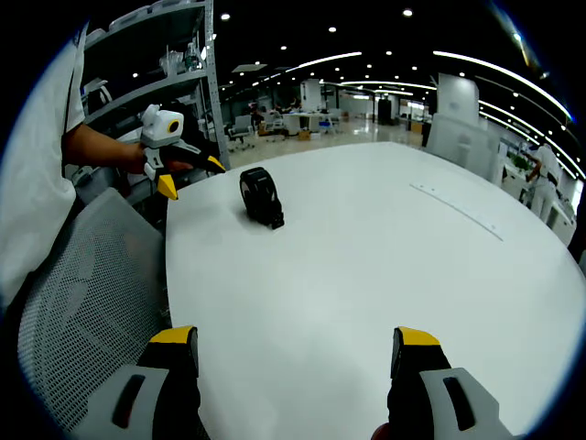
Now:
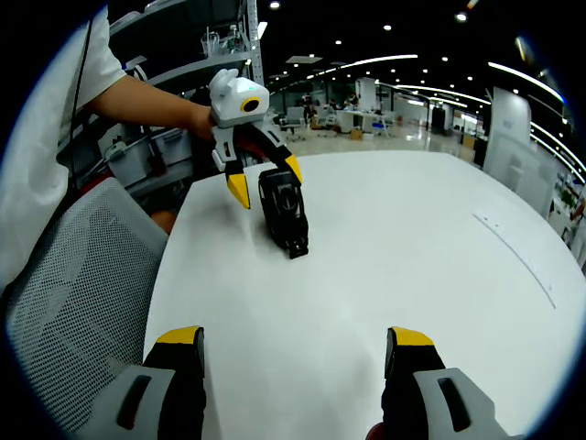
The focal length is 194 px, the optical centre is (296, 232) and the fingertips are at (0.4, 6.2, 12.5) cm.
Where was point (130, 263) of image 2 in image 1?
[136, 263]
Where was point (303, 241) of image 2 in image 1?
[279, 215]
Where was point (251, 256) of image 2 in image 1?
[236, 242]
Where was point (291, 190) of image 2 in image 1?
[268, 180]
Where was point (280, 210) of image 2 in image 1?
[262, 196]
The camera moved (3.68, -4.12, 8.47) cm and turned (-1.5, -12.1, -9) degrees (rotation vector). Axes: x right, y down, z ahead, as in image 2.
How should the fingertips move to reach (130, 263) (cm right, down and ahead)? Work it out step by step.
Same point in image 1: (136, 263)
Lens distortion: too large to triangulate
Estimated depth ≈ 20.7 cm
Right of the camera ≈ -24.6 cm
Down from the camera ≈ 4.6 cm
From the fingertips = (right, down, depth) - fingertips = (-24.6, 4.6, 20.7) - (0.4, 6.2, 12.5) = (-25.0, -1.6, 8.2) cm
Between the fingers? no
